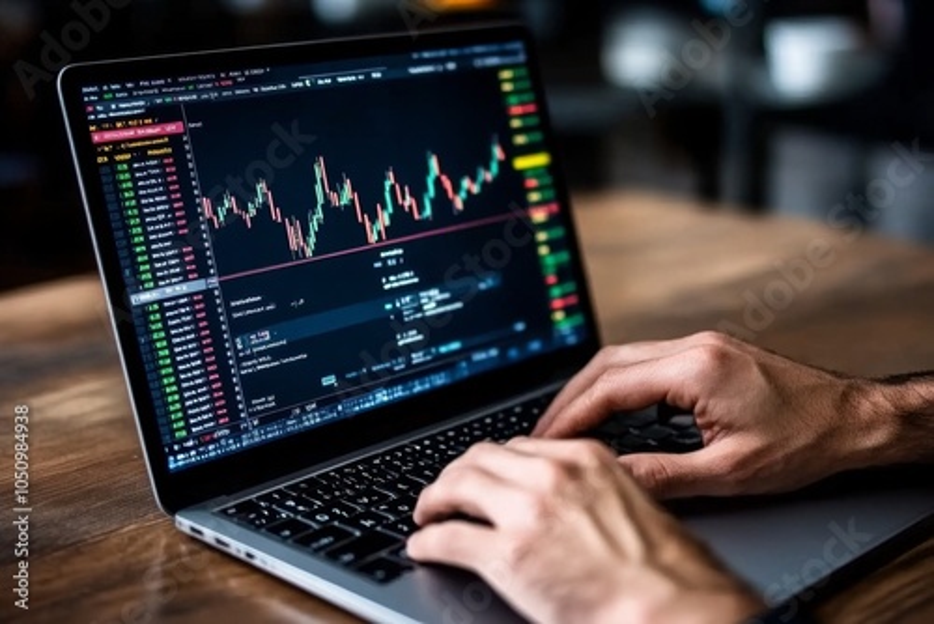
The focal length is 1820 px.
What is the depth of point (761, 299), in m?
1.32
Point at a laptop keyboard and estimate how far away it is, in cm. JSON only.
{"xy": [398, 477], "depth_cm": 93.4}
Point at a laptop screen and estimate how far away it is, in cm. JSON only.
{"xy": [327, 234], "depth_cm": 99.7}
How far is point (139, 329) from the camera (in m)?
0.91
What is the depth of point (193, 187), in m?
0.95
